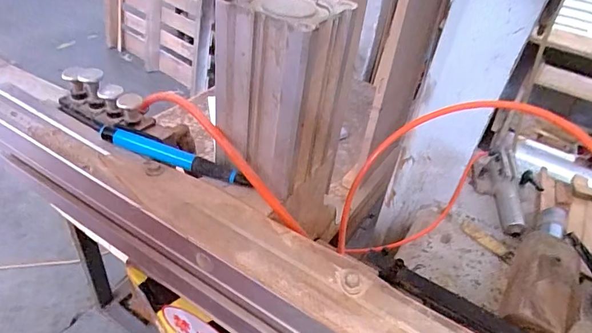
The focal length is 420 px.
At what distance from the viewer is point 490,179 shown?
873mm

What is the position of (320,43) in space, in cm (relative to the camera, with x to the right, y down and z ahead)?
(1.4, -7.2, 24.9)

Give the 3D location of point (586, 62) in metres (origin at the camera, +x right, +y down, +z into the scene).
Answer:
(1.503, -0.536, 2.197)

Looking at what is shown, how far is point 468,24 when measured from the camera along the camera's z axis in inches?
27.00

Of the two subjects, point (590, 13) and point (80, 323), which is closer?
point (80, 323)

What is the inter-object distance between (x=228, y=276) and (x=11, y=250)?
1774 millimetres

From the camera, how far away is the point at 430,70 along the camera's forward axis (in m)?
0.76

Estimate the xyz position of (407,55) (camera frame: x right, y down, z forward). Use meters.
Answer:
(0.304, -0.303, 1.157)

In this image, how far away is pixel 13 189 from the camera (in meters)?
1.66

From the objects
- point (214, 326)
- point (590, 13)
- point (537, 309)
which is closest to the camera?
point (214, 326)

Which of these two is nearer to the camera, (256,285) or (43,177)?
(256,285)

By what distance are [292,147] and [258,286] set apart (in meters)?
0.09

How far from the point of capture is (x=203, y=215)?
0.28 metres

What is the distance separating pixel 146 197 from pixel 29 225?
168.4 cm

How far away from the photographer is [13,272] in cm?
147.8

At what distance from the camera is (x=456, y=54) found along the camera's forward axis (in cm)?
72.0

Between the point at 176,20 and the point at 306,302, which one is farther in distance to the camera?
the point at 176,20

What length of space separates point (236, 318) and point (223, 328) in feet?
0.08

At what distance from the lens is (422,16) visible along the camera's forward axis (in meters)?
1.04

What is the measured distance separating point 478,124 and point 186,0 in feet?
5.84

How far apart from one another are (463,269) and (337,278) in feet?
1.84

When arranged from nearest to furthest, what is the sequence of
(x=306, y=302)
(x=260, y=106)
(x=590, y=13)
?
(x=306, y=302) < (x=260, y=106) < (x=590, y=13)

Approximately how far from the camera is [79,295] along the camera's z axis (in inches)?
56.42
